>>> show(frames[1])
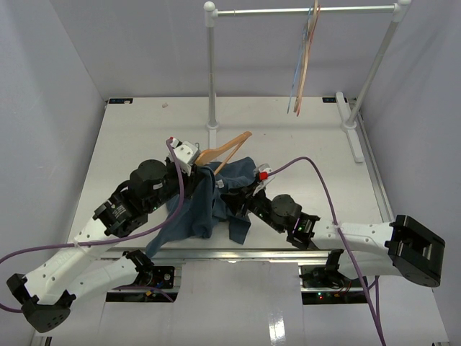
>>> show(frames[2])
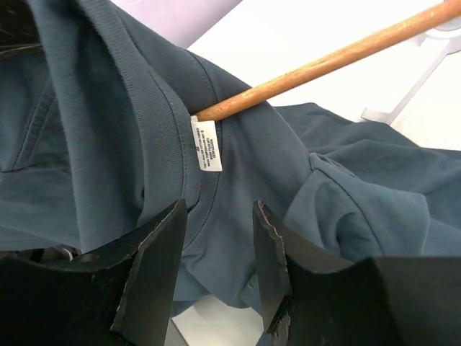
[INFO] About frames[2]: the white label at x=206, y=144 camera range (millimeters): 155
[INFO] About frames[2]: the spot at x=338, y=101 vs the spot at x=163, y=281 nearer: spot at x=163, y=281
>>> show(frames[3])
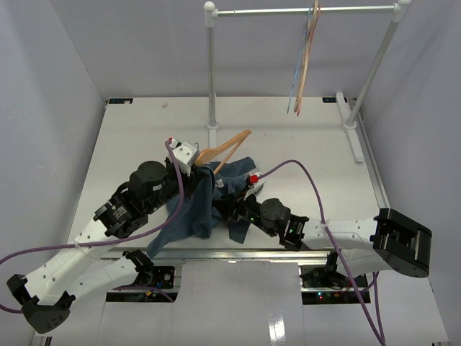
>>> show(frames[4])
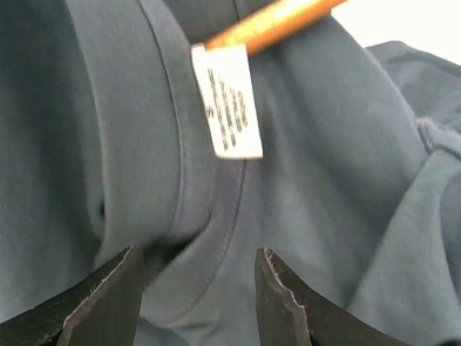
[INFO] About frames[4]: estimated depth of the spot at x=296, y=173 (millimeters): 170
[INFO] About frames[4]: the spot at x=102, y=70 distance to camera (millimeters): 125
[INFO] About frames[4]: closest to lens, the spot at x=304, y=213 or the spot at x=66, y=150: spot at x=66, y=150
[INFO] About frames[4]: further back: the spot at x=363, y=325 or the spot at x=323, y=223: spot at x=323, y=223
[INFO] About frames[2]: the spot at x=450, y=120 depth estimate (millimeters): 325
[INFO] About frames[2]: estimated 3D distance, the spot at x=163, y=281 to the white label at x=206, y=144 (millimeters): 78
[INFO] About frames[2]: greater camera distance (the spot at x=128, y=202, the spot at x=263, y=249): spot at x=128, y=202
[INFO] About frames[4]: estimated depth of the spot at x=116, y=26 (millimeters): 126
